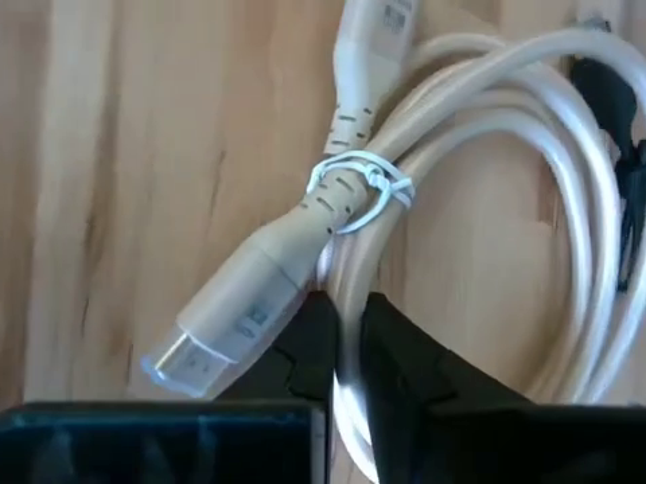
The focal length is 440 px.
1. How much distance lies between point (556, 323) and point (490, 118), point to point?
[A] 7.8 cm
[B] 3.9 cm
A
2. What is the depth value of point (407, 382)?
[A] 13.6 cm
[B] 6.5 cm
B
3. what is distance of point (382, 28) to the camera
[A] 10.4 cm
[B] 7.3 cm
A
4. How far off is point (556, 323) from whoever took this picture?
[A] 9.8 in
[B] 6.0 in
B
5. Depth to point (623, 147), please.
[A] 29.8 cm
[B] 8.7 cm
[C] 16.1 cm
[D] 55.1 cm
C
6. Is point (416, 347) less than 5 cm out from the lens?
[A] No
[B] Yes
A
